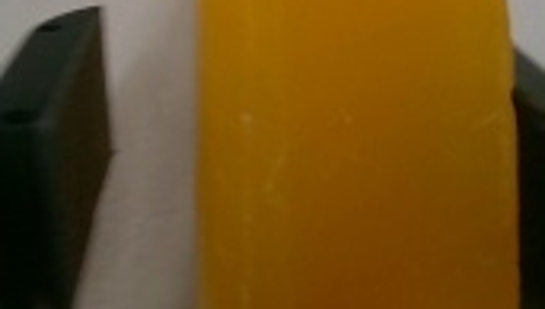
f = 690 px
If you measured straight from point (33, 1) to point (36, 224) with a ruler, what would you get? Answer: 0.061 m.
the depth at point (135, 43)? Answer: 0.126 m.
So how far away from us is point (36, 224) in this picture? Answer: 0.077 m.
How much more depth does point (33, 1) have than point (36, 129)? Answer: 0.050 m.
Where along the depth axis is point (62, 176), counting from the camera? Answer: 0.078 m.
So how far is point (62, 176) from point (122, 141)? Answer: 0.049 m.
